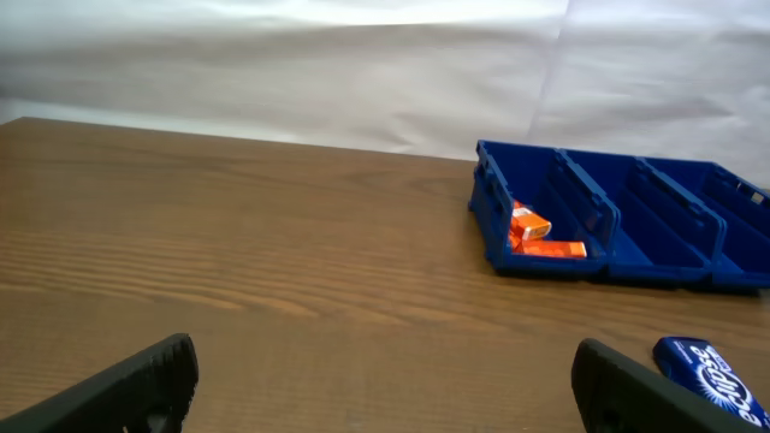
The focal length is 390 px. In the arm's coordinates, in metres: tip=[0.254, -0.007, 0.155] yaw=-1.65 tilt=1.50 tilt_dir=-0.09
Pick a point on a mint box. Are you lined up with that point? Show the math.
Mint box: pixel (711, 374)
Going straight down, the gripper lands: below the image
Error right in the image: about 0.242 m
Error up in the image: about 0.126 m
Image right, in the arm's axes = (cos(yaw), sin(yaw)) = (cos(-1.65), sin(-1.65)) = (-0.079, -0.997)
Image up, in the arm's axes = (-sin(yaw), cos(yaw)) = (0.997, -0.079)
Move = error right * image right + error up * image up = 0.242 * (-0.079, -0.997) + 0.126 * (0.997, -0.079) = (0.107, -0.251) m
New position = tip + move = (0.254, -0.007) + (0.107, -0.251) = (0.361, -0.258) m
Distance to move = sqrt(0.107^2 + (-0.251)^2) = 0.273 m
Lined up (within 0.02 m)? 0.273 >= 0.02, so no
